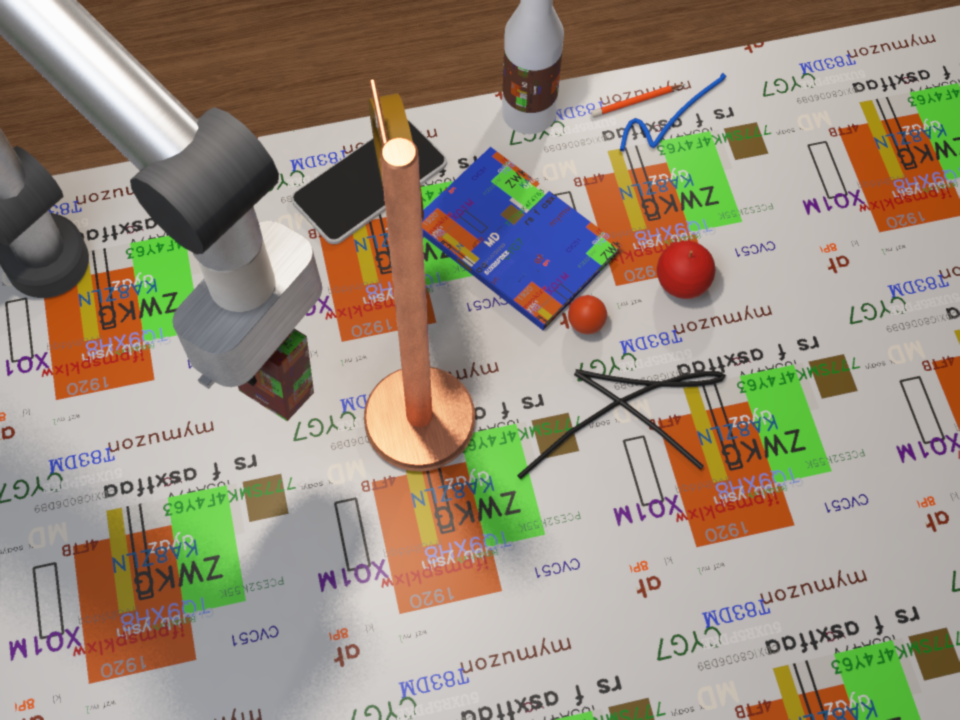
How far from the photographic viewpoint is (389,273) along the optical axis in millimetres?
1480

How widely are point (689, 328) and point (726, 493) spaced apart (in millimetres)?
180

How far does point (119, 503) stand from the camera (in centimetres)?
137.1

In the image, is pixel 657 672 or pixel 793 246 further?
pixel 793 246

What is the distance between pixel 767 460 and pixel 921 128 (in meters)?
0.440

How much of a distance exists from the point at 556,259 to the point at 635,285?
0.087 metres

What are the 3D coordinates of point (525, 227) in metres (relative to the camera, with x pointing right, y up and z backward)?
(0.048, 0.139, -1.488)

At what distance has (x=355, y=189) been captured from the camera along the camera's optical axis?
4.964ft

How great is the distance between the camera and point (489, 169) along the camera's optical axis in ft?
4.980

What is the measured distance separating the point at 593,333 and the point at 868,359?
281 mm

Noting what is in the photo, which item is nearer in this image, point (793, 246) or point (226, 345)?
point (226, 345)

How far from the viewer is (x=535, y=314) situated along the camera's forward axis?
144.5 centimetres

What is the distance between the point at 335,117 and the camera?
2.294 metres

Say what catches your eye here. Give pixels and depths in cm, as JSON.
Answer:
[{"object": "book", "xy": [517, 237], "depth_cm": 148.3}, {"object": "phone", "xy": [357, 189], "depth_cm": 151.3}]

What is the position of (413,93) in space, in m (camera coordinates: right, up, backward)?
(-0.108, 0.434, -2.315)

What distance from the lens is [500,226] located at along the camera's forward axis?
4.883 ft

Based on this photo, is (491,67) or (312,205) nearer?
(312,205)

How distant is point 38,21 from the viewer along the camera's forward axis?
88.8 centimetres
